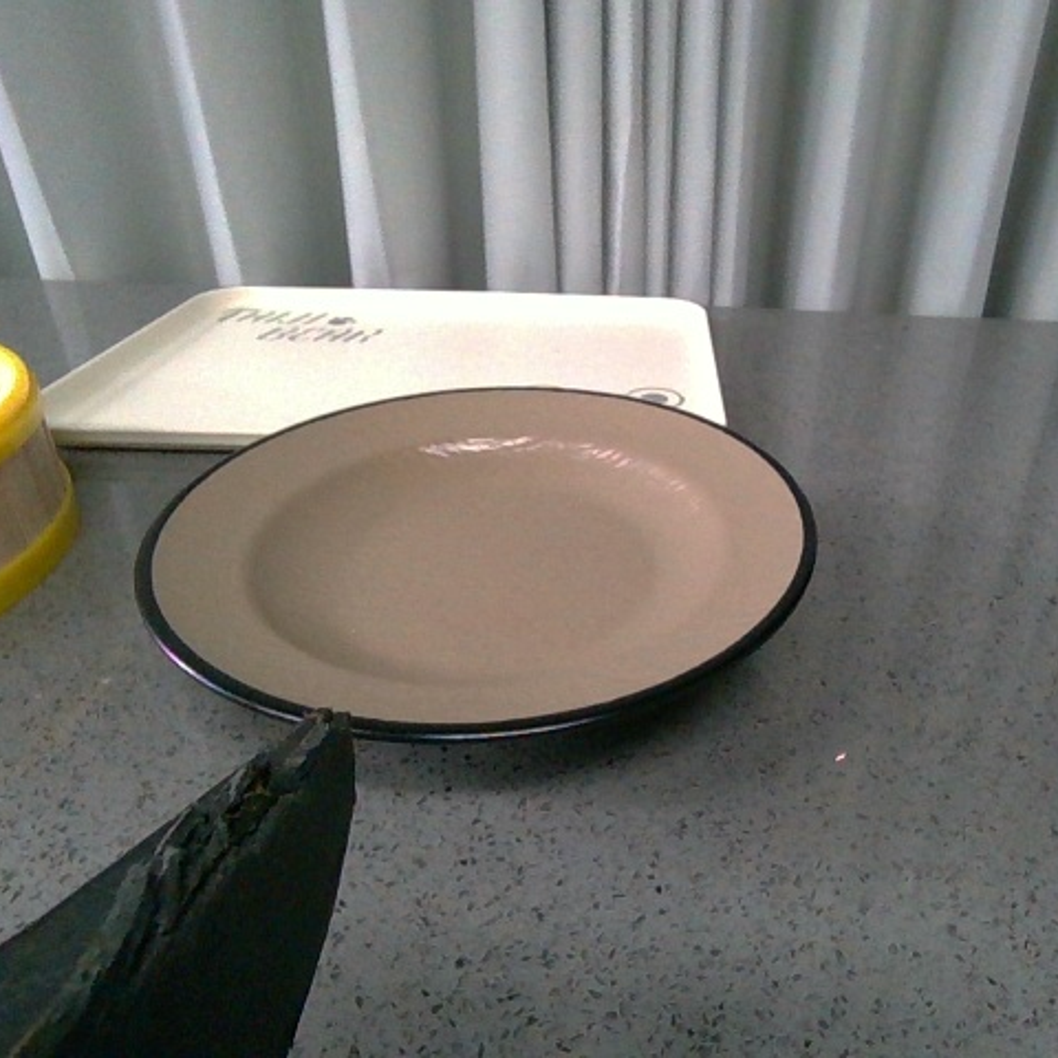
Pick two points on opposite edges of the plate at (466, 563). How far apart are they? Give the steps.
Real size ≈ 21.3 cm
Edges: (137, 582), (814, 545)
Size in the image = √((814 − 137)² + (582 − 545)²) = 678 px
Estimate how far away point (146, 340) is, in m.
0.609
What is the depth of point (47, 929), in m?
0.065
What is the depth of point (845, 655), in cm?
32.0
